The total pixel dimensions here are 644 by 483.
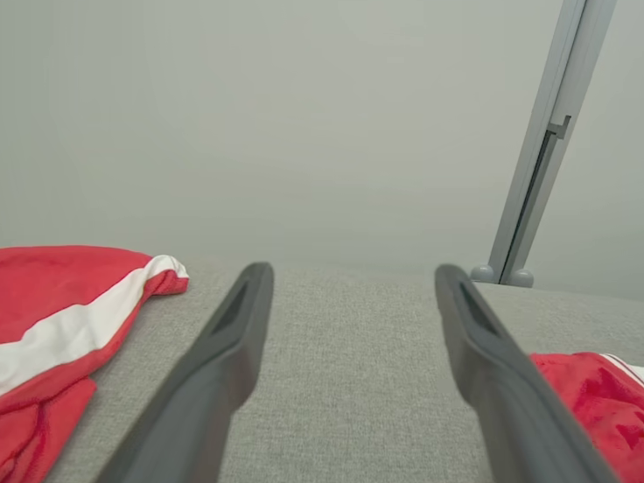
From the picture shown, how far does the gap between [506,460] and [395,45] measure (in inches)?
24.18

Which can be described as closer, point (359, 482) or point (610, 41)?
point (359, 482)

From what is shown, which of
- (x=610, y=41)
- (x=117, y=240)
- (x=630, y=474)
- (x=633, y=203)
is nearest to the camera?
(x=630, y=474)

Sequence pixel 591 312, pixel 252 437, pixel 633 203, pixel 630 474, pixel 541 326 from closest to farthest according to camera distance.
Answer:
pixel 630 474
pixel 252 437
pixel 541 326
pixel 591 312
pixel 633 203

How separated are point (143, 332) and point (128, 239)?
49.6 cm

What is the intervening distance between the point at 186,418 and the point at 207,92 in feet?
2.109

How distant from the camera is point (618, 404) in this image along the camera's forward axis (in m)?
0.239

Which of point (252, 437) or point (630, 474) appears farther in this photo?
point (252, 437)

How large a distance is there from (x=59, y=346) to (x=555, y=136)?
2.173 feet

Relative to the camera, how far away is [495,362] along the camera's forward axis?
0.242 feet

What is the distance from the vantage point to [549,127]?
2.034 ft

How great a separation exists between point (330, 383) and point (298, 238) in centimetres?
47.0

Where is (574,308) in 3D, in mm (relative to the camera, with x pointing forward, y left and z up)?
(390, -244, -65)

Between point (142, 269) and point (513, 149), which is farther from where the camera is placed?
point (513, 149)

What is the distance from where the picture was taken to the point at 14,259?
327mm

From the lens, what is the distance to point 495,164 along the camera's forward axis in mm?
645

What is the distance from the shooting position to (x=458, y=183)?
66.3 cm

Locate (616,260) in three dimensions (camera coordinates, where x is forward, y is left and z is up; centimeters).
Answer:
(68.6, -50.7, -3.3)

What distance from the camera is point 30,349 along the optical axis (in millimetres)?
245

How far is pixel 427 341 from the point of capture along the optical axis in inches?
12.59

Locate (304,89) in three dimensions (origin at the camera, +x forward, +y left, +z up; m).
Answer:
(0.629, 0.023, 0.219)

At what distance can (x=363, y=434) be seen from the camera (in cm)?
23.9

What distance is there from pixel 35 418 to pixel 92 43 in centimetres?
57.6
